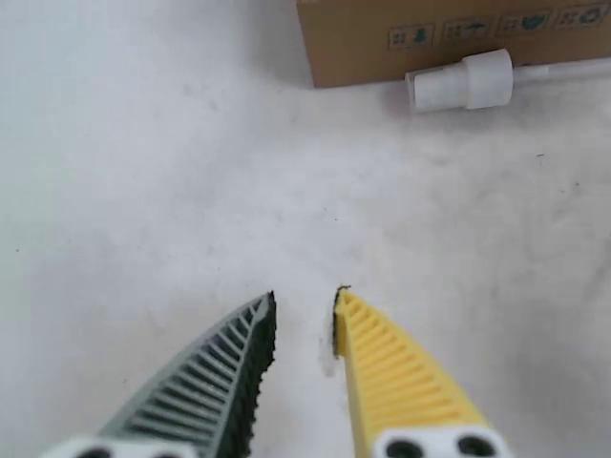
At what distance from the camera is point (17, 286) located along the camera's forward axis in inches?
7.87

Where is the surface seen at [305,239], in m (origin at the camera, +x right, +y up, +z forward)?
(-0.001, -0.004, 0.189)

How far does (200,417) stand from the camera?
0.279ft

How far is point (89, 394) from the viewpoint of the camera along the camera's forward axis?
0.18m

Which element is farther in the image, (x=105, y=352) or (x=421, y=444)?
(x=105, y=352)

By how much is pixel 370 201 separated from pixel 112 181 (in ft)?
0.42

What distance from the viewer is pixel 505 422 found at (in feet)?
0.50

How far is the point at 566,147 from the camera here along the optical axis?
0.19 meters

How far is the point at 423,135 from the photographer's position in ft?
0.66

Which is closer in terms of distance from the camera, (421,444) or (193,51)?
(421,444)

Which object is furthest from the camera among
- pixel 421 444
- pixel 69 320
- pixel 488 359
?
pixel 69 320

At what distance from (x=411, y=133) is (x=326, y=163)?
0.04 metres

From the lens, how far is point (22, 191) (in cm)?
22.0

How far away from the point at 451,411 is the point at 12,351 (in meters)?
0.19

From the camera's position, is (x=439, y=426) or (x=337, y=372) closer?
(x=439, y=426)

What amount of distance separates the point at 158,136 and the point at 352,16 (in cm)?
11.2

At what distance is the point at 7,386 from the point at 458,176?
0.21 m

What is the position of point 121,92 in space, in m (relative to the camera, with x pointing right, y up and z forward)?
(-0.100, 0.075, 0.235)

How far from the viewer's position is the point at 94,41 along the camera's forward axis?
0.828 ft

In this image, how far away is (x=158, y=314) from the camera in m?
0.19

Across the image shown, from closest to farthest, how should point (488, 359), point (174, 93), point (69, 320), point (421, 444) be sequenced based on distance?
point (421, 444) → point (488, 359) → point (69, 320) → point (174, 93)

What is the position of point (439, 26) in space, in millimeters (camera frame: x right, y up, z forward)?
(55, 84, 179)

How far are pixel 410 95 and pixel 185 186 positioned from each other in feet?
0.38
